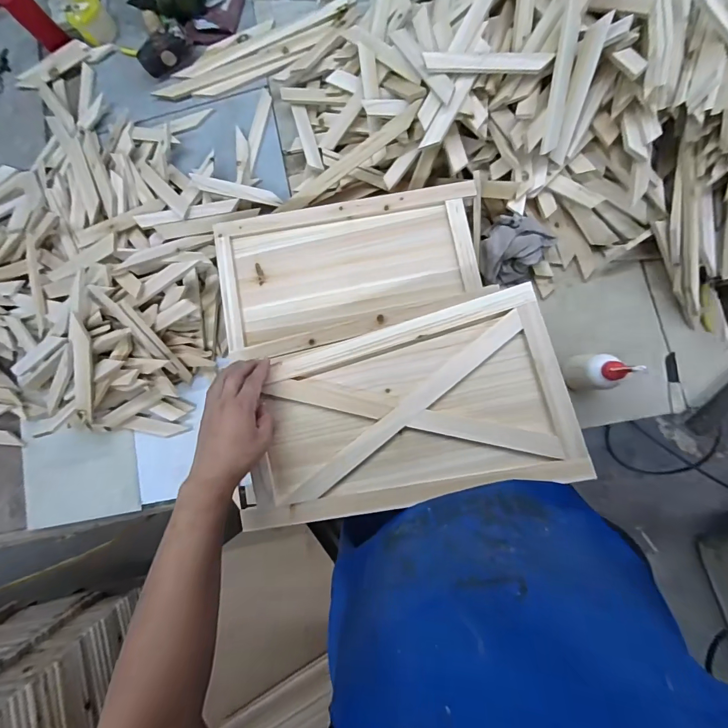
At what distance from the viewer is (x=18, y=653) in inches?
41.24

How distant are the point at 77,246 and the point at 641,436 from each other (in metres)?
1.597

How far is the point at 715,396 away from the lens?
66.6 centimetres

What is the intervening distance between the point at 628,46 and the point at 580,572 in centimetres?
70.7

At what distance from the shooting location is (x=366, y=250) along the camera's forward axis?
0.634 meters

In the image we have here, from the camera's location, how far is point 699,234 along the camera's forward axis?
0.636m

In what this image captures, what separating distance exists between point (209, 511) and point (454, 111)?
2.171 feet

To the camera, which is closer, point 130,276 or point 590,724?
point 590,724

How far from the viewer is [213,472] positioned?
433 mm

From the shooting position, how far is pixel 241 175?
0.724 metres

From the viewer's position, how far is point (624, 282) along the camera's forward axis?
694 mm

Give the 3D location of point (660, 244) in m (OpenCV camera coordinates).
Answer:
(0.482, -0.200, 0.648)

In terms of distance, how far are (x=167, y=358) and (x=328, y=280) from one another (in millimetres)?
332

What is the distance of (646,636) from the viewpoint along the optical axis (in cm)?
27.5

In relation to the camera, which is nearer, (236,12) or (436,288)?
(436,288)

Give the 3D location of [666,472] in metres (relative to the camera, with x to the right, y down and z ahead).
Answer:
(0.930, 0.327, 1.277)

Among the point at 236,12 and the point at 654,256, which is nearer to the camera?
the point at 654,256

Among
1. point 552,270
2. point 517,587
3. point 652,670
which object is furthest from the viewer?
point 552,270

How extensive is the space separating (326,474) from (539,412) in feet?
0.951

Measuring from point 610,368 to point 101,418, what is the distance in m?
0.887

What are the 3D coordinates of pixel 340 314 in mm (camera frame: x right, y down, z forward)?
(-43, -86, 645)

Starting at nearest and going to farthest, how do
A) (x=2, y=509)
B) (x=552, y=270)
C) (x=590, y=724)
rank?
(x=590, y=724) < (x=552, y=270) < (x=2, y=509)

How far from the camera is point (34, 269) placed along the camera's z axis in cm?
68.5
